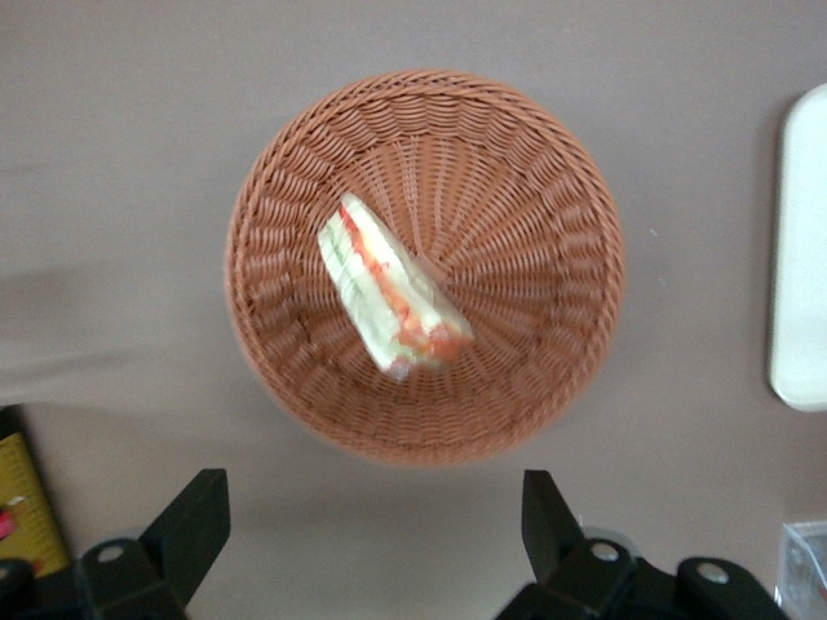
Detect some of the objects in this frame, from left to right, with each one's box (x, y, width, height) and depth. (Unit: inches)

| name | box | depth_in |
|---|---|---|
| brown wicker basket | [226, 71, 398, 394] | 15.7 |
| wrapped sandwich | [318, 194, 155, 186] | 12.0 |
| white plastic tray | [769, 84, 58, 328] | 17.3 |

